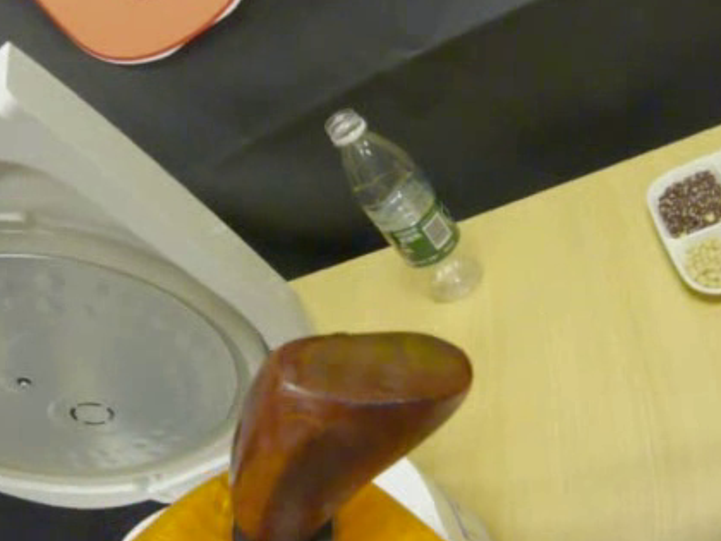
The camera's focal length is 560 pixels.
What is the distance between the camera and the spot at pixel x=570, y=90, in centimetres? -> Roughly 53.0 centimetres.
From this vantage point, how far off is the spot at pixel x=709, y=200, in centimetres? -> Somewhere near 41.9 centimetres.
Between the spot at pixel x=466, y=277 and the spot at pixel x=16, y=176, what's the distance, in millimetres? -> 431 millimetres or so.
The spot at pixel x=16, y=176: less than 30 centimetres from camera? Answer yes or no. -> Yes
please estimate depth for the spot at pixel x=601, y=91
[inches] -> About 20.7 inches from the camera.
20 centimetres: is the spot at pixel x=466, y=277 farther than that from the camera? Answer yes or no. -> Yes
